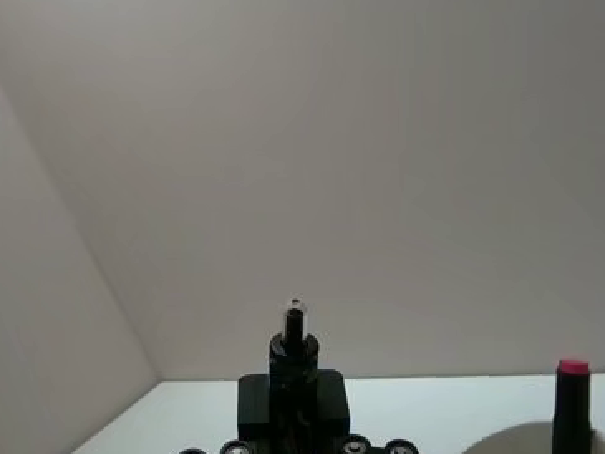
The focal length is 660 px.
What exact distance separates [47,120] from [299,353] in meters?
0.834

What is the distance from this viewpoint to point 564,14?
44.7 cm

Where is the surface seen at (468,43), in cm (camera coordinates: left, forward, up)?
(-12.6, 49.7, 14.0)

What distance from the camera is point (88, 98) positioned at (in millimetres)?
806

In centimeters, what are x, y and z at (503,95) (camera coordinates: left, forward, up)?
(-15.3, 50.0, 10.1)

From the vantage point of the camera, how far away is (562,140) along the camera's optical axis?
491mm

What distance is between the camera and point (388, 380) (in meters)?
0.726

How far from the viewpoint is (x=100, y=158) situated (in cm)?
85.6

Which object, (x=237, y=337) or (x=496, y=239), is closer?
(x=496, y=239)

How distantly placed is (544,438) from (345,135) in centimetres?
33.4

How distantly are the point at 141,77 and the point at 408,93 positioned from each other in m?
0.332

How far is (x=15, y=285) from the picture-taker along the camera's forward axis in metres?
0.886

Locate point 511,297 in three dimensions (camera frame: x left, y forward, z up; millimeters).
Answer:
(-183, 586, -61)

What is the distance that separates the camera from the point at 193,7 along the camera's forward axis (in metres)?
0.636

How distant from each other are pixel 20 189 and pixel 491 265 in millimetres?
657

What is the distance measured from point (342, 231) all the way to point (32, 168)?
50.8cm

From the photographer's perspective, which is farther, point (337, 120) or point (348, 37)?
point (337, 120)

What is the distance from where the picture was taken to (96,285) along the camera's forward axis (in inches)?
38.23

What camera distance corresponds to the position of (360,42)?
54.9cm

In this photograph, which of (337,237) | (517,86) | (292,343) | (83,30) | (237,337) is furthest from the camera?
(237,337)

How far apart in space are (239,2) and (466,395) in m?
0.428

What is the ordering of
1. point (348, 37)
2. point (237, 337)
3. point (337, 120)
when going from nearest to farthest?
point (348, 37) → point (337, 120) → point (237, 337)

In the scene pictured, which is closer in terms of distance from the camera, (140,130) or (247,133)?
(247,133)
